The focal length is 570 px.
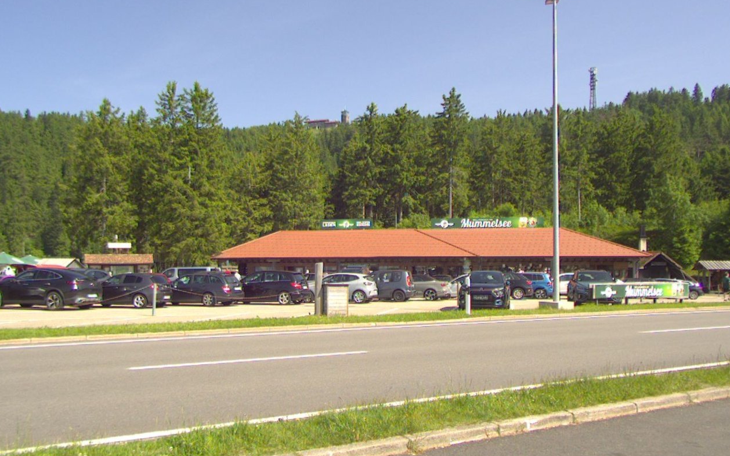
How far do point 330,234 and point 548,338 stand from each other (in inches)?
1866

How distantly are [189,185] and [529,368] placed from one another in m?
53.6

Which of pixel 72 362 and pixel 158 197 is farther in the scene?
pixel 158 197

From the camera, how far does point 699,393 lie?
698 centimetres

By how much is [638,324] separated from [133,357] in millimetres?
12588

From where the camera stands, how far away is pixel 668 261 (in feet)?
181

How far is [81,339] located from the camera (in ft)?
34.0

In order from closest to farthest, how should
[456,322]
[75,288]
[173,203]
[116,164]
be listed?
[456,322] < [75,288] < [173,203] < [116,164]

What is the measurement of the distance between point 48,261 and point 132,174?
18830 mm

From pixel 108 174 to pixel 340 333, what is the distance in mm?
52628

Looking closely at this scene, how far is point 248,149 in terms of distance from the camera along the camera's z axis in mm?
78604

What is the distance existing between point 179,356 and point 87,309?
12267 mm

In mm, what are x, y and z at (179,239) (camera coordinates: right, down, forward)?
(-18282, 1092, 54791)

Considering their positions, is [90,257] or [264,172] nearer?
[90,257]

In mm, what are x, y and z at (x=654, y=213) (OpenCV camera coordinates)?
(30046, -1409, 62848)

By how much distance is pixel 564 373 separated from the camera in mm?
7052

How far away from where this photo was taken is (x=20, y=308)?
762 inches

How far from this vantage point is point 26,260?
40453 mm

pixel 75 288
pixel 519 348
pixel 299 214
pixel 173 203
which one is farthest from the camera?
pixel 299 214

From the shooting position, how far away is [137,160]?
62470mm

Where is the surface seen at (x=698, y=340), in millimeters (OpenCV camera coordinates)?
(6720, 2202, 12113)

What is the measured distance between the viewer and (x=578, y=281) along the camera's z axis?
25049mm

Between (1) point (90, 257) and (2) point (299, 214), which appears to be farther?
(2) point (299, 214)
